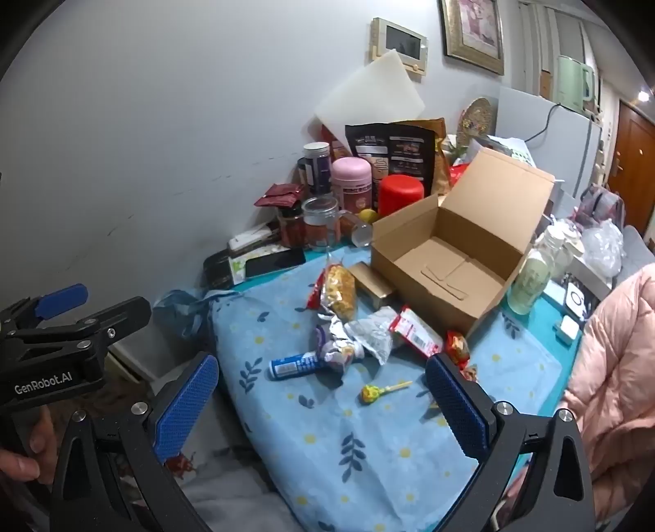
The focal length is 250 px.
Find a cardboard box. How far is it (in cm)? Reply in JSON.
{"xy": [451, 259], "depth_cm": 52.5}
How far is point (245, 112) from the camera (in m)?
0.48
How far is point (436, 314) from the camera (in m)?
0.37
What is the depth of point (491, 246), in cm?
45.6
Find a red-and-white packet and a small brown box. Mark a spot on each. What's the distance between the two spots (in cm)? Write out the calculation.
Red-and-white packet: at (419, 335), depth ≈ 36.4 cm
Small brown box: at (371, 283), depth ≈ 45.4 cm
Difference in the image plane ≈ 10.0 cm
Depth difference = 45.4 - 36.4 = 9.0 cm
Straight-line distance = sqrt(difference in the image plane^2 + depth difference^2) = sqrt(10.0^2 + 9.0^2) = 13.5 cm
